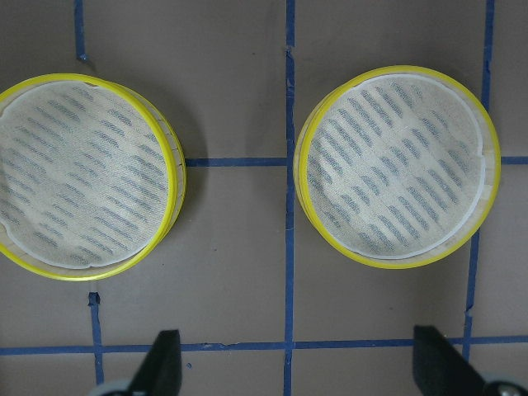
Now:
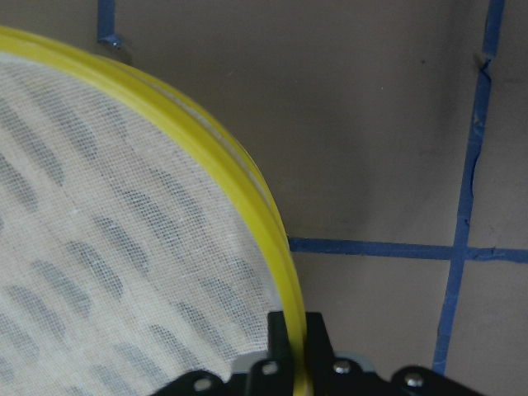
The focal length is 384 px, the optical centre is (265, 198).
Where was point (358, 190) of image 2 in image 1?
[226, 128]
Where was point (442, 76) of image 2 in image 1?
[265, 60]
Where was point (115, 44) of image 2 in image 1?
[84, 58]
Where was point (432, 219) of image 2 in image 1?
[272, 142]
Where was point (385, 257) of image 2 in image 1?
[247, 166]
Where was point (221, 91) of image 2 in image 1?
[144, 79]
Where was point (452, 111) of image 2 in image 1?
[274, 79]
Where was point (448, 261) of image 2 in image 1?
[285, 167]
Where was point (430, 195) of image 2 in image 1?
[268, 128]
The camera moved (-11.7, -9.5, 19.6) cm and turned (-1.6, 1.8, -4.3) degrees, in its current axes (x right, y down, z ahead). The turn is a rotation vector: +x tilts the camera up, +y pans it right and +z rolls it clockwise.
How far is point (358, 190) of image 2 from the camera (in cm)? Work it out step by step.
In image 1: (226, 128)
Lens distortion: small
Without the rotation = (226, 128) rotated by (1.6, -1.8, 4.3) degrees = (219, 113)
Shift in x = 219 - 358 = -139 px
Pixels from centre = 219 - 265 = -46 px
Depth = (focal length * move right - pixels from centre * move ahead) / shift = (384 * (-11.7) - (-46) * 19.6) / (-139) = (-4492.8 - (-901.6)) / (-139) = -3591.2 / (-139) = 25.8 cm
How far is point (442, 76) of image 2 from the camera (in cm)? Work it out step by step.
In image 1: (265, 60)
Lens distortion: small
Without the rotation = (265, 60) rotated by (1.6, -1.8, 4.3) degrees = (264, 48)
Shift in x = 264 - 442 = -178 px
Pixels from centre = 264 - 265 = -1 px
Depth = (focal length * move right - pixels from centre * move ahead) / shift = (384 * (-11.7) - (-1) * 19.6) / (-178) = (-4492.8 - (-19.6)) / (-178) = -4473.2 / (-178) = 25.1 cm
